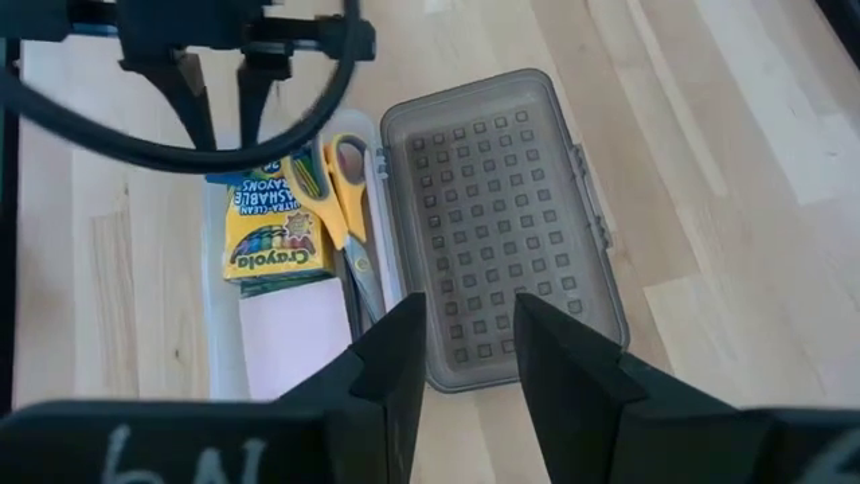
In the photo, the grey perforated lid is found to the right of the gripper.
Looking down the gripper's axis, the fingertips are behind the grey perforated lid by 8 inches.
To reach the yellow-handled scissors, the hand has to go left.
